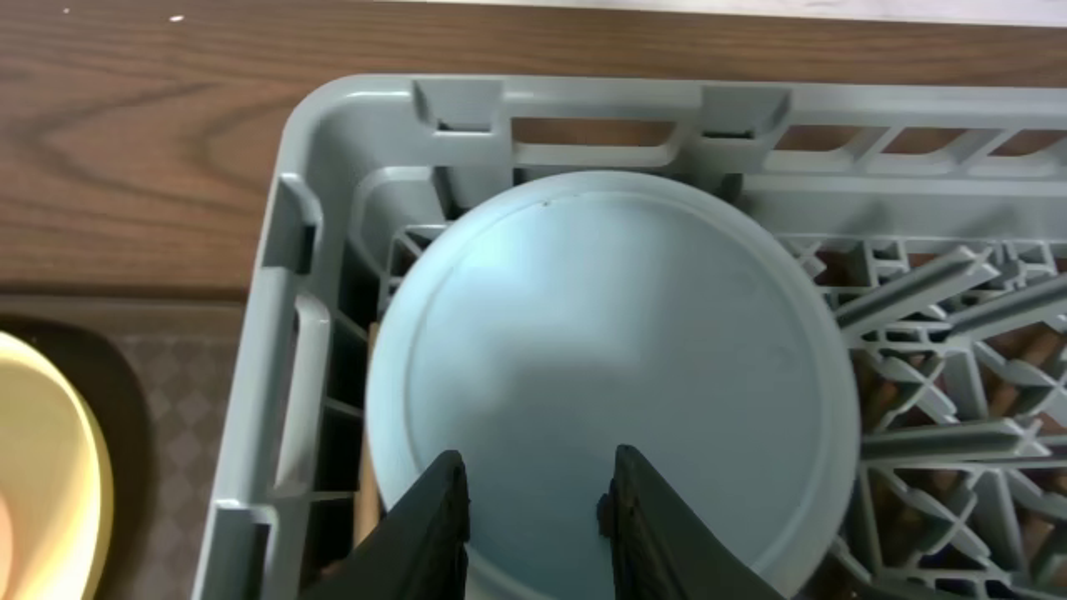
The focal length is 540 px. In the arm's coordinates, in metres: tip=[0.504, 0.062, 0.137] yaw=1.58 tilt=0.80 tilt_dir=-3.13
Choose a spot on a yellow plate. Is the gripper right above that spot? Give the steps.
Yellow plate: at (57, 490)
Where the gripper would land: (529, 504)
Gap right in the picture ≈ -0.196 m
Gap up in the picture ≈ 0.003 m
Picture right, in the arm's axes = (cos(yaw), sin(yaw)) = (cos(1.58), sin(1.58)) = (-0.009, 1.000)
Picture up, in the arm's axes = (-sin(yaw), cos(yaw)) = (-1.000, -0.009)
Move = gap right × picture right + gap up × picture up = -0.196 × (-0.009, 1.000) + 0.003 × (-1.000, -0.009) = (-0.001, -0.196) m
Target = tip + move = (0.504, 0.062) + (-0.001, -0.196) = (0.503, -0.134) m
Length of the move = √((-0.001)² + (-0.196)²) = 0.196 m
Lined up (within 0.02 m)? 0.196 ≥ 0.02, so no
